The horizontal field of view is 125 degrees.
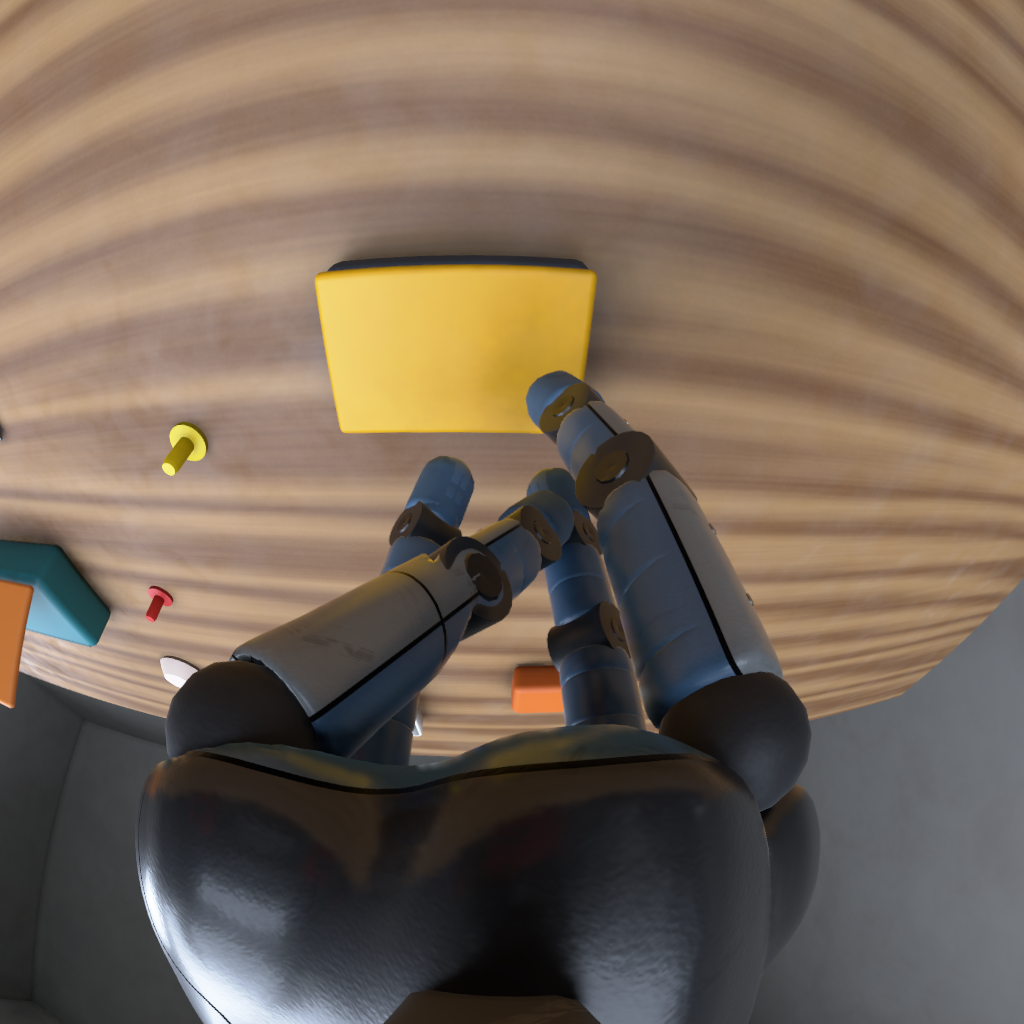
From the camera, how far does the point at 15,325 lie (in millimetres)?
143

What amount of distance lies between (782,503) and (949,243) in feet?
0.61

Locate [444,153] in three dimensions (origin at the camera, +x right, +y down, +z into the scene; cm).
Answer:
(-2.4, -12.7, 13.2)

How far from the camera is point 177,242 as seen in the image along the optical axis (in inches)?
5.51

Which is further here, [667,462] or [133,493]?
[133,493]

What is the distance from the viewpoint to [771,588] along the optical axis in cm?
31.8

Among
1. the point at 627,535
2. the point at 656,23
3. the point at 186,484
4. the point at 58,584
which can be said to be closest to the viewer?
the point at 627,535

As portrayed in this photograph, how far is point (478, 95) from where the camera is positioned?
117 millimetres

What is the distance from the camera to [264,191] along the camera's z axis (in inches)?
5.24

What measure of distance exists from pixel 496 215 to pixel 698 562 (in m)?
0.15

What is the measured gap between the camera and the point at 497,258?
152mm

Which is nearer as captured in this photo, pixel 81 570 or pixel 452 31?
pixel 452 31

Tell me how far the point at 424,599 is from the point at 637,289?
15.7 cm

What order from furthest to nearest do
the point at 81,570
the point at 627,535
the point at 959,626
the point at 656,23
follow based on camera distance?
1. the point at 959,626
2. the point at 81,570
3. the point at 656,23
4. the point at 627,535

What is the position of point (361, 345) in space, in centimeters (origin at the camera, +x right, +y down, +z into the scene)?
(-5.6, -6.1, 16.0)

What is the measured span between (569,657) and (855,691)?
676 millimetres

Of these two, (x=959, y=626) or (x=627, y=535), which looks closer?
(x=627, y=535)

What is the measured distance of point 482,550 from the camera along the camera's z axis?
91mm

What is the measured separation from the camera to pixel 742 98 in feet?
0.36

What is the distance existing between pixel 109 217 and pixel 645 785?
0.844 feet

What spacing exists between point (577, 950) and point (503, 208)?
0.19m

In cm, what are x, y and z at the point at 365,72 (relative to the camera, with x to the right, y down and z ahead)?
(-5.1, -15.2, 10.6)

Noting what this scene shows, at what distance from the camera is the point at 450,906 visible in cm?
2.2
